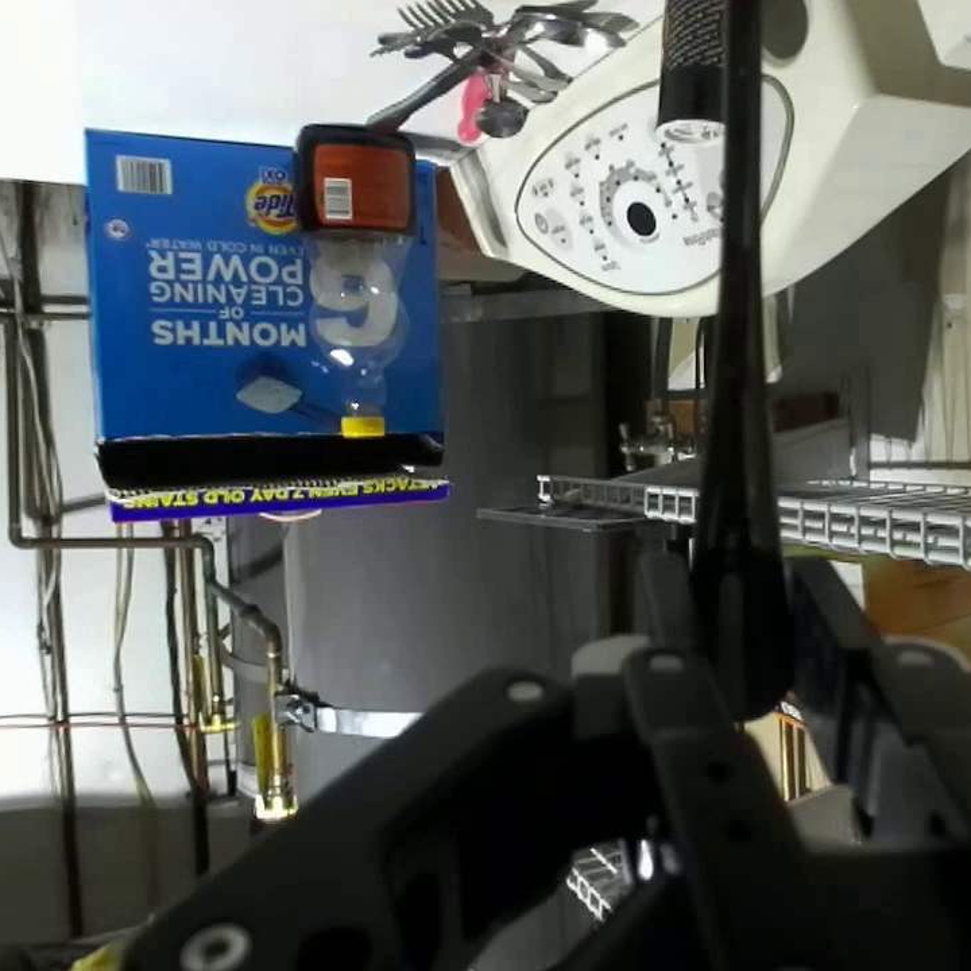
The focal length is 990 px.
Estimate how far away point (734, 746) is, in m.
0.101
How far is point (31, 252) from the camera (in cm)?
215.7
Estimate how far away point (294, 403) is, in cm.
86.8
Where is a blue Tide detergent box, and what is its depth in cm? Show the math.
Pixel: (266, 321)
Endpoints: (259, 146), (273, 511)
Span in pixels = √((273 - 259)² + (511 - 146)²) = 365 px
Physical span ≈ 31.6 cm
Distance from the camera = focal length · physical span / span in pixels = 990 · 31.6 / 365 = 85.7 cm
